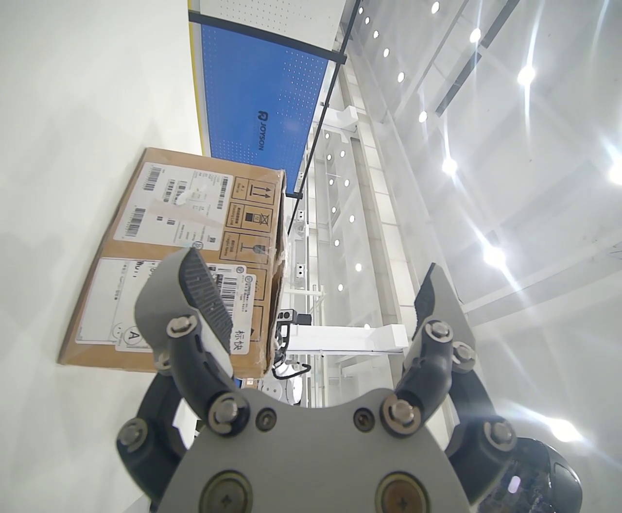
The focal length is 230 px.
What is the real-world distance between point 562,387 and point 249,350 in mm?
5421

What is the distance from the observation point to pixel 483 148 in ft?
15.043

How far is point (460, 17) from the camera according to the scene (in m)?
4.642

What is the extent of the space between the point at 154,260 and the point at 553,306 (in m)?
5.280

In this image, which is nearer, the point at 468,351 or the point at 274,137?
the point at 468,351

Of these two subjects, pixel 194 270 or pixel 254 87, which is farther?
pixel 254 87

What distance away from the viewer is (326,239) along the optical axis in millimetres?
7969

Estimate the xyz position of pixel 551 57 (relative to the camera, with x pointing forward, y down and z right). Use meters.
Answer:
(3.299, -3.332, 3.903)

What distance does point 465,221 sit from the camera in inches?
197.28

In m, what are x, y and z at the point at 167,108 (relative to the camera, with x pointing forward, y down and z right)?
(0.305, -0.204, -0.207)

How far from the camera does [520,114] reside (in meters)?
3.895

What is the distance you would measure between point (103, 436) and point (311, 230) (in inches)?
307.16

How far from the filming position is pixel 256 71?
1.737m

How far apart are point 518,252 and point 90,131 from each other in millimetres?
5446

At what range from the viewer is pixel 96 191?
0.196m

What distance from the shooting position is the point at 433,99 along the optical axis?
18.155ft

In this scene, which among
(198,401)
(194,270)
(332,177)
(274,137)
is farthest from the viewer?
(332,177)

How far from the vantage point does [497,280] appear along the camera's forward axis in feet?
14.449

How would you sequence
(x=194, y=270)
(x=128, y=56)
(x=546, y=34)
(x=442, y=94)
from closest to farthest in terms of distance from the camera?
(x=194, y=270) → (x=128, y=56) → (x=546, y=34) → (x=442, y=94)

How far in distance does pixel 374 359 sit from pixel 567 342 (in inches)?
155.22

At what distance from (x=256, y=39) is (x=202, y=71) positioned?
50.8 cm

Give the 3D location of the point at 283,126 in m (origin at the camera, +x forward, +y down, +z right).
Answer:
(2.093, -1.190, -0.319)

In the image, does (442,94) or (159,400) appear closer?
(159,400)
